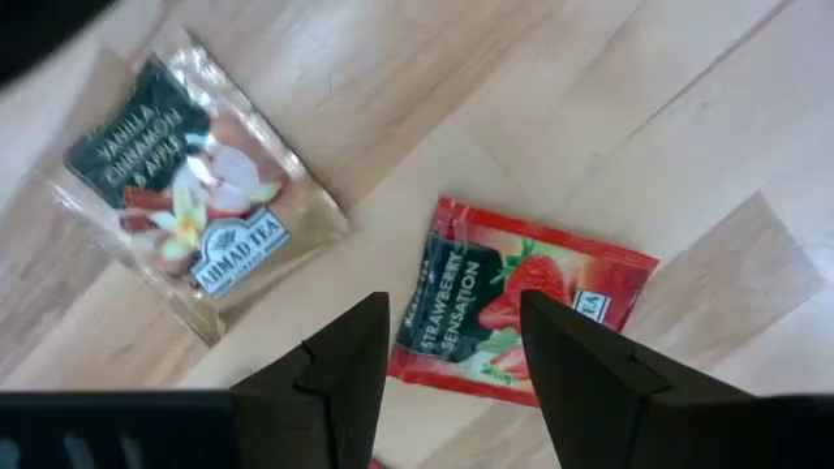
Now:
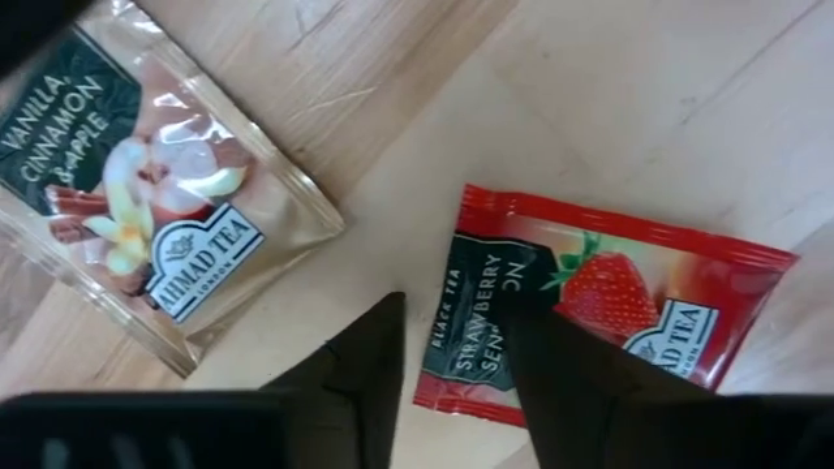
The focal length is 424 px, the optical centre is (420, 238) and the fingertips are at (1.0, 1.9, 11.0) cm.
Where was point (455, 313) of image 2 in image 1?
[423, 298]
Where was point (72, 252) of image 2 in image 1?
[134, 239]
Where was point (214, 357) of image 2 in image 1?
[236, 331]
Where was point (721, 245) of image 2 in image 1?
[614, 252]
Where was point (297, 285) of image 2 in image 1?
[311, 274]
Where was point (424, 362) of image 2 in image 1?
[397, 337]
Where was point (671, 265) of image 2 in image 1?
[581, 265]
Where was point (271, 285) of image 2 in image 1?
[291, 273]
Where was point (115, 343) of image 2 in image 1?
[153, 317]
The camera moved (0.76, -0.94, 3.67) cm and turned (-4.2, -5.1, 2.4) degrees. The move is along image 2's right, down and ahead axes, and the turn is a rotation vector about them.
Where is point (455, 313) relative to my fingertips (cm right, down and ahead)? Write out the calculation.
Match in image 1: (423, 298)
Lens distortion: small
Corrected for the turn = (423, 298) rotated by (4.2, 5.1, -2.4) degrees = (463, 266)
Disparity in y = 266 − 313 = -47 px
Pixels from centre = 266 − 238 = 28 px
Depth = (focal length × move down − pixels from centre × move ahead) ÷ disparity = (424 × (-0.94) − 28 × 3.67) ÷ (-47) = (-398.56 − 102.76) ÷ (-47) = -501.32 ÷ (-47) = 10.7 cm
Right of the camera = (x − centre x) × depth ÷ focal length = (455 − 420) × 10.7 ÷ 424 = 0.9 cm
Down from the camera = (y − centre y) × depth ÷ focal length = (313 − 238) × 10.7 ÷ 424 = 1.9 cm
From the fingertips = (right, down, depth) − fingertips = (0.9, 1.9, 10.7) − (1.0, 1.9, 11.0) = (-0.1, 0.0, -0.3) cm
Between the fingers? yes
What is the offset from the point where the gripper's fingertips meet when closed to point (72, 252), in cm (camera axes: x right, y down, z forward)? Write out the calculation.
Match in image 1: (134, 239)
Lens distortion: small
Corrected for the turn = (134, 239) rotated by (4.2, 5.1, -2.4) degrees = (185, 219)
Disparity in x = 185 − 72 = 113 px
Pixels from centre = 185 − 420 = -235 px
Depth = (focal length × move right − pixels from centre × move ahead) ÷ disparity = (424 × 0.76 − (-235) × 3.67) ÷ 113 = (322.24 − (-862.45)) ÷ 113 = 1184.69 ÷ 113 = 10.5 cm
Right of the camera ≈ -8.8 cm
Down from the camera ≈ 0.3 cm
From the fingertips = (right, down, depth) − fingertips = (-8.8, 0.3, 10.5) − (1.0, 1.9, 11.0) = (-9.8, -1.6, -0.5) cm
Between the fingers? no
